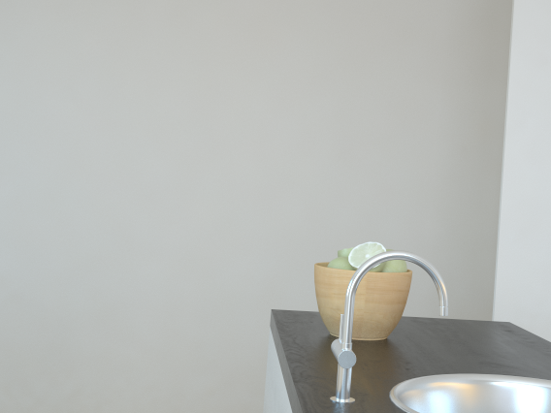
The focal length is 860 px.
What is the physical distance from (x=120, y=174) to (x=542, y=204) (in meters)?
2.14

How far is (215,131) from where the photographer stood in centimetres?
432

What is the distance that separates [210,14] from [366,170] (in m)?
1.11

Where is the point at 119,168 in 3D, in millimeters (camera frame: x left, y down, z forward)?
(758, -191, 4305)

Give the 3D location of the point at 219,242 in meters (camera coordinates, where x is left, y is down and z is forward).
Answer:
(0.27, 0.18, 4.34)

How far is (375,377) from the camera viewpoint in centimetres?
139

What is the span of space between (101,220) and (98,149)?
1.13ft

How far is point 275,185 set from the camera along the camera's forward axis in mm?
4343

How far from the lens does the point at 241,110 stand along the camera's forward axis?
4324 mm

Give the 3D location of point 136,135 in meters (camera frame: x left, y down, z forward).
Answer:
(0.68, -0.35, 4.30)

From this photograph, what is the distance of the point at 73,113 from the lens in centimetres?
429

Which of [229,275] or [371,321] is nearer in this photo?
[371,321]

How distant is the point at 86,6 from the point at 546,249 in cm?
254

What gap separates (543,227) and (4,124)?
8.62 feet

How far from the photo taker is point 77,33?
428 cm

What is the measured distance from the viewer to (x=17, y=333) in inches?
169

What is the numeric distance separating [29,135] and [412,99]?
6.24ft

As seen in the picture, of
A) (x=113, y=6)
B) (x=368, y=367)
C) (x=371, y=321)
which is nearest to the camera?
(x=368, y=367)

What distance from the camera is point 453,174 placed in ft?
14.4

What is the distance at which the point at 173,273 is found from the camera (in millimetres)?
4326

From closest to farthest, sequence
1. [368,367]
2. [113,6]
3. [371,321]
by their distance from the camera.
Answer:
[368,367]
[371,321]
[113,6]

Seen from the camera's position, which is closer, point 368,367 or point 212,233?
point 368,367
